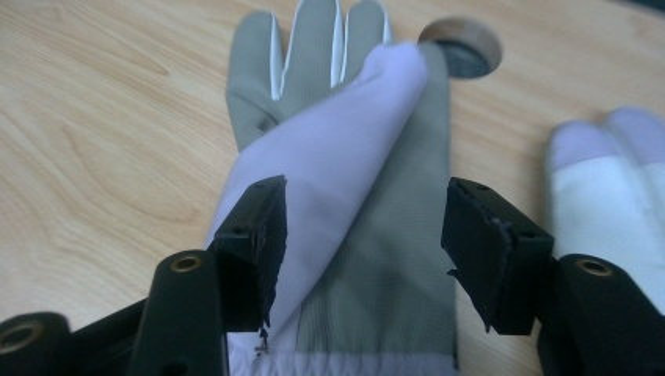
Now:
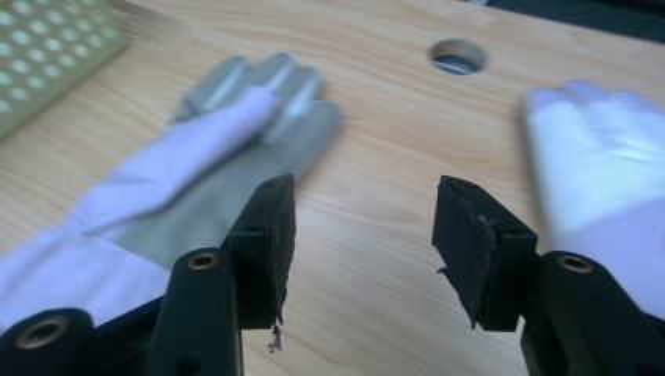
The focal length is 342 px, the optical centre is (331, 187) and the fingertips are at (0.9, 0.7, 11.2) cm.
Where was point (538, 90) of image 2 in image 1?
[570, 124]
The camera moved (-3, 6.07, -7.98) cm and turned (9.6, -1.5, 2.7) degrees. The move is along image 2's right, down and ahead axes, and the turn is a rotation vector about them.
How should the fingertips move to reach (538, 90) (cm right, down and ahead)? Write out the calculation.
Match in image 1: (570, 124)
Lens distortion: small
Without the rotation = (570, 124) rotated by (-9.6, 1.5, -2.7) degrees = (577, 170)
Shift in y = 170 - 90 = 80 px
Pixels from centre = 170 - 187 = -17 px
Depth = (focal length · move down - pixels from centre · move ahead) / shift = (342 · 6.07 - (-17) · (-7.98)) / 80 = (2075.94 - 135.66) / 80 = 1940.28 / 80 = 24.3 cm
Right of the camera ≈ 14.9 cm
Down from the camera ≈ -7.0 cm
Offset = (right, down, depth) - fingertips = (14.9, -7.0, 24.3) - (0.9, 0.7, 11.2) = (14.0, -7.7, 13.1) cm
Between the fingers? no
